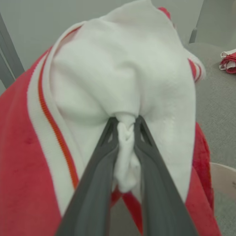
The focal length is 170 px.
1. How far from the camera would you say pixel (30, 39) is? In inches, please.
20.1 in
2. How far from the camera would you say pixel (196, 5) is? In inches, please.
35.2 in
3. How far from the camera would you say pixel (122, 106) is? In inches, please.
3.7 in
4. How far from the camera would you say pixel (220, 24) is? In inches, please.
73.8 in
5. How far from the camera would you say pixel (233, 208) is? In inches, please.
9.4 in
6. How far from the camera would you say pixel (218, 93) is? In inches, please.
15.5 in
